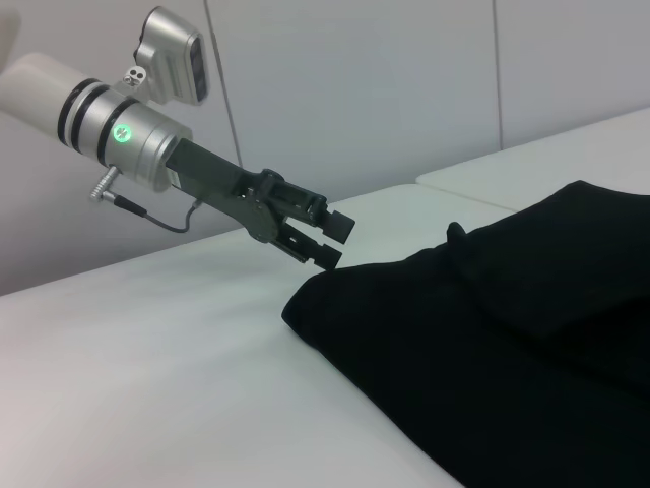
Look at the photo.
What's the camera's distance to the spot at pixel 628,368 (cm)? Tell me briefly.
I'd estimate 36.3 cm.
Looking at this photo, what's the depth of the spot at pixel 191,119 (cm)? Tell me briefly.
I'd say 78.7 cm.
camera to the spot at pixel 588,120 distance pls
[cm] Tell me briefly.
Roughly 100.5 cm.
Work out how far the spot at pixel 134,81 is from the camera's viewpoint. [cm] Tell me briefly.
It's about 53.1 cm away.
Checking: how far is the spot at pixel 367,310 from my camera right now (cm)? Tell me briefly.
Its depth is about 48.3 cm.
